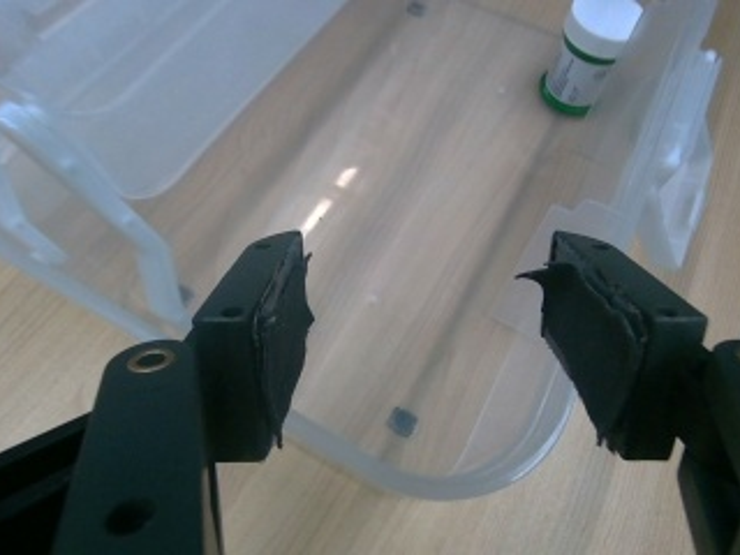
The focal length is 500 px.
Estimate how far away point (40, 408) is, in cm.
21.3
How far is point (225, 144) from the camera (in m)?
0.281
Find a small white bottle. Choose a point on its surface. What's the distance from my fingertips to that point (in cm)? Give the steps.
Where the fingertips would meet: at (433, 311), depth ≈ 11.4 cm
Small white bottle: at (600, 24), depth ≈ 25.4 cm
Forward = object depth - fingertip depth = 25.4 - 11.4 = 14.0 cm
Right of the fingertips ≈ 9.7 cm
Down from the fingertips ≈ -13.7 cm
Straight-line distance = √(forward² + right² + down²) = √(14.0² + 9.7² + (-13.7)²) = 21.9 cm
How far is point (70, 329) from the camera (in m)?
0.229
